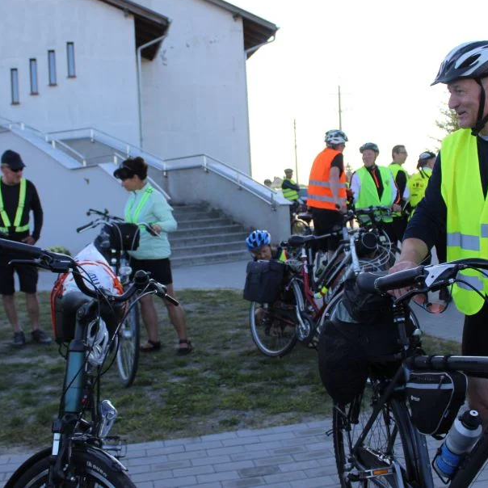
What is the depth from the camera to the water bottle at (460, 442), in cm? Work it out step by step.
Opposite edges: (477, 413), (436, 473)
Physical size across the view ~ 26.7 cm
Apparent size = sqrt((477 - 436)**2 + (473 - 413)**2) = 73 px
Focal length ~ 720 px
Distance from the camera = focal length * physical size / apparent size = 720 * 26.7 / 73 = 263.3 cm
